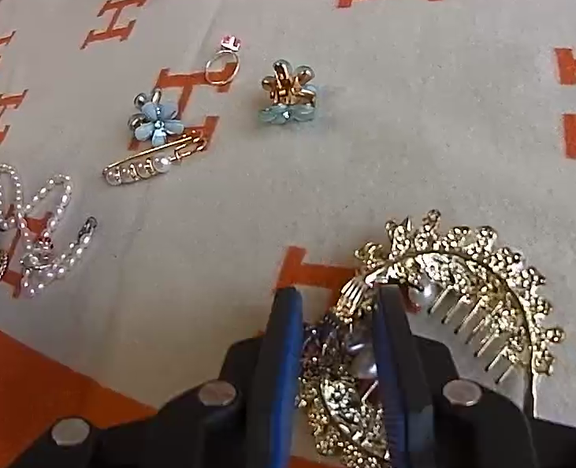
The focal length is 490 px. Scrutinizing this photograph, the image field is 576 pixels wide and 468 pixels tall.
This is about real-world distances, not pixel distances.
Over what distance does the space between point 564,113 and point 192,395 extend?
13.2cm

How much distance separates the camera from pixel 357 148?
15.7 cm

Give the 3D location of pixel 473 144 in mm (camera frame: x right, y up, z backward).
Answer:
(58, 27, -140)

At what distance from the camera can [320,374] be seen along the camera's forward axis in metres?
0.131

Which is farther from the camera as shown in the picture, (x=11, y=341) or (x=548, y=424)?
(x=11, y=341)

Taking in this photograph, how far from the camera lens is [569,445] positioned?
0.067 metres

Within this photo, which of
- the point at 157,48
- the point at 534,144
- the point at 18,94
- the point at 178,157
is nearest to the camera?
the point at 534,144

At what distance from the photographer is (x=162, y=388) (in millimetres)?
153

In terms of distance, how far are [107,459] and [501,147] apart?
0.132 m

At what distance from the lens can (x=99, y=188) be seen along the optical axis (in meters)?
0.204

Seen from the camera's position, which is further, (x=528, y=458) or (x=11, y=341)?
(x=11, y=341)

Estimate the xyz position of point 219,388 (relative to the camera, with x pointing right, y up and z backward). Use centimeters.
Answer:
(-1.3, -2.9, -8.7)

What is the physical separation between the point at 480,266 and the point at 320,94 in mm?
87

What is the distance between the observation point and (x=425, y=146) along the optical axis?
0.481 ft

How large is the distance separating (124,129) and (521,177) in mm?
171

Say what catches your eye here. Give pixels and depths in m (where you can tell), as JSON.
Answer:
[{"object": "large gold hair comb", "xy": [459, 286], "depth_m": 0.127}, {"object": "ring", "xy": [223, 63]}, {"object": "pearl-set pin", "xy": [154, 165], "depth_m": 0.188}, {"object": "gold flower clip", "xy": [286, 93], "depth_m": 0.162}, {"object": "blue flower brooch", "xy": [156, 121], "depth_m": 0.190}]

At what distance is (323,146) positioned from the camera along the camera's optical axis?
0.163m

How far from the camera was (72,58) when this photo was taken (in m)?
0.267
